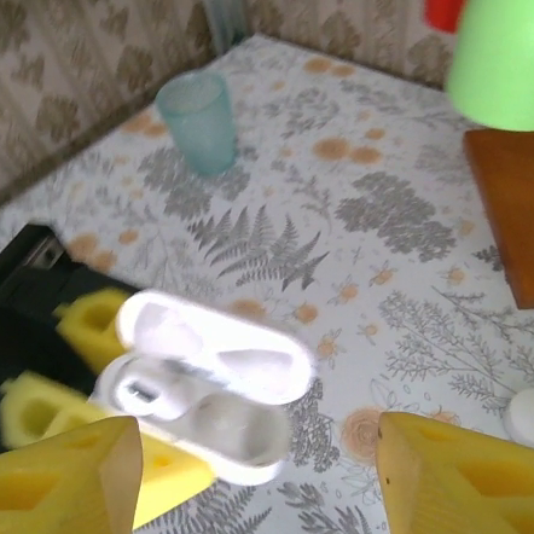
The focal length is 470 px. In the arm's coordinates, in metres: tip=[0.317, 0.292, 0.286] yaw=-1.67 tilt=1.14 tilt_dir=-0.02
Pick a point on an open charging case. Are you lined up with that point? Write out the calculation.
Open charging case: pixel (207, 394)
Where the gripper would land, going straight down: below the picture
Gap right in the picture ≈ -0.021 m
Gap up in the picture ≈ 0.026 m
Picture right, in the arm's axes = (cos(yaw), sin(yaw)) = (cos(-1.67), sin(-1.67)) = (-0.099, -0.995)
Picture up, in the arm's axes = (-sin(yaw), cos(yaw)) = (0.995, -0.099)
Move = gap right · picture right + gap up · picture up = -0.021 · (-0.099, -0.995) + 0.026 · (0.995, -0.099) = (0.028, 0.018) m
Goal = tip + move = (0.317, 0.292) + (0.028, 0.018) = (0.345, 0.310) m
Distance to move = √(0.028² + 0.018²) = 0.033 m
Lined up (within 0.02 m)? 0.033 ≥ 0.02, so no
